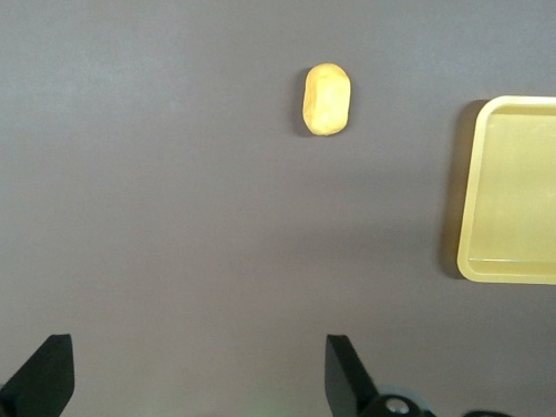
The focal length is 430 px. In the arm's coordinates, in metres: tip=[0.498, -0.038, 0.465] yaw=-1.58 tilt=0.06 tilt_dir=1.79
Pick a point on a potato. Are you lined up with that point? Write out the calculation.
Potato: pixel (328, 88)
Going straight down, the gripper lands at: (239, 211)
Error right in the picture ≈ 0.114 m
Error up in the picture ≈ 0.159 m
Picture right, in the arm's axes = (cos(yaw), sin(yaw)) = (cos(-1.58), sin(-1.58)) = (-0.009, -1.000)
Picture up, in the arm's axes = (-sin(yaw), cos(yaw)) = (1.000, -0.009)
Move = error right × picture right + error up × picture up = 0.114 × (-0.009, -1.000) + 0.159 × (1.000, -0.009) = (0.158, -0.115) m
New position = tip + move = (0.498, -0.038) + (0.158, -0.115) = (0.656, -0.153) m
Length of the move = √(0.158² + (-0.115)²) = 0.195 m
Lined up (within 0.02 m)? 0.195 ≥ 0.02, so no
